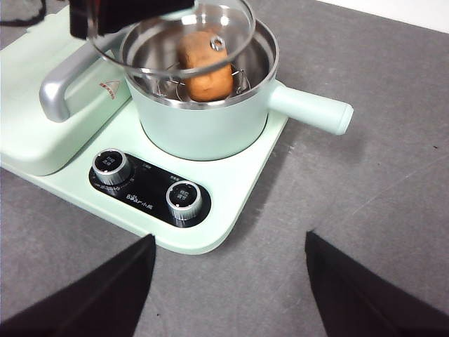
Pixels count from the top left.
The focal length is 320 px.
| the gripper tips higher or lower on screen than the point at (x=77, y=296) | Higher. |
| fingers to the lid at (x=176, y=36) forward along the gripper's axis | 276mm. |
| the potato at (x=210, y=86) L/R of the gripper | Left. |
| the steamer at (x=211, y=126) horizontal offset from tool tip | Left 18mm. |
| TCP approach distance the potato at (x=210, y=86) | 219mm. |
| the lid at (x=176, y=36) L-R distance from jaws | Left 60mm. |
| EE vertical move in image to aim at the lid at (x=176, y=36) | Up. |
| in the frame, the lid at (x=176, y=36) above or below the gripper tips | Above. |
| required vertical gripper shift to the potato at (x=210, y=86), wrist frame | Up 34mm. |
